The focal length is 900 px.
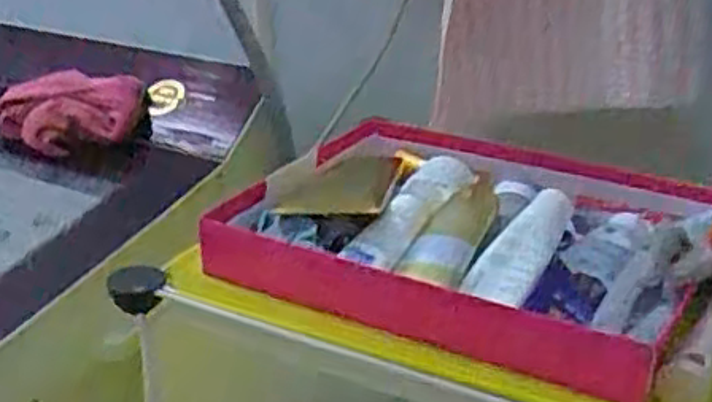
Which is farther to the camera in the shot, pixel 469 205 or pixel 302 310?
pixel 469 205

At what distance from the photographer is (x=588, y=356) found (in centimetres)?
48.8

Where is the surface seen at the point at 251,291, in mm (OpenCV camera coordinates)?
(-66, 58, 575)

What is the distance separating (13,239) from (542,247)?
445mm

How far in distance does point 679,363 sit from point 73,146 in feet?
1.936

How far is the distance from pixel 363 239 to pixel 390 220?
0.024 meters

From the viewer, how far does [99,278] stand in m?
0.732

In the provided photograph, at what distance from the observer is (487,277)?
0.549 m

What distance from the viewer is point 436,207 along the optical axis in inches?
24.23

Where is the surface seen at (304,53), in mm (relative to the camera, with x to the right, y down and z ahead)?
(-67, -192, 1172)

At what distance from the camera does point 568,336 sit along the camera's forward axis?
48.8 centimetres

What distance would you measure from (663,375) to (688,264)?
0.250 ft

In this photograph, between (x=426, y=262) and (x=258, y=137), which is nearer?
(x=426, y=262)

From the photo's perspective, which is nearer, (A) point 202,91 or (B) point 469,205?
(B) point 469,205

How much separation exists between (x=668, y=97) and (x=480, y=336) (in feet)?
1.461

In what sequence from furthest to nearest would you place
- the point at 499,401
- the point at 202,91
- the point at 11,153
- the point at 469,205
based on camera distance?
the point at 202,91, the point at 11,153, the point at 469,205, the point at 499,401

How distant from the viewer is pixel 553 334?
1.610ft

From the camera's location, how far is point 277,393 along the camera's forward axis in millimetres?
549

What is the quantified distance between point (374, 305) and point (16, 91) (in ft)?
1.641

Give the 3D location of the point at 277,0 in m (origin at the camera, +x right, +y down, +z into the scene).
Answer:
(-0.097, -0.248, 1.113)

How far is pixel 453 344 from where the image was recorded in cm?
52.2

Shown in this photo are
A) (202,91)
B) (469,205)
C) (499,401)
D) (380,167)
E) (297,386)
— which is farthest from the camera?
(202,91)

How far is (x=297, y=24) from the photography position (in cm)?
113.3
